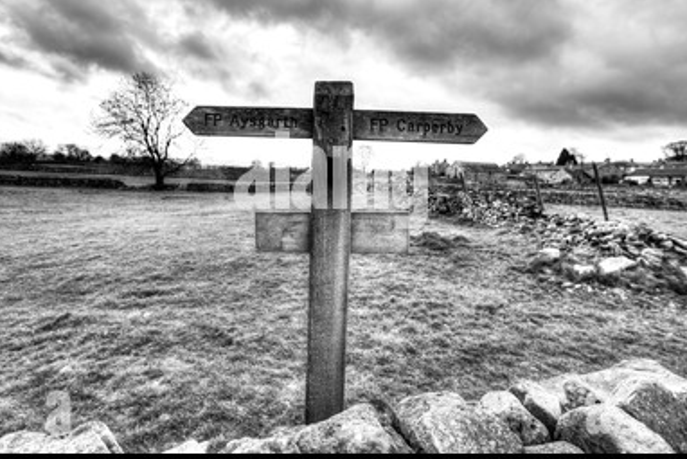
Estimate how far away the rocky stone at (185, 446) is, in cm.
181.7
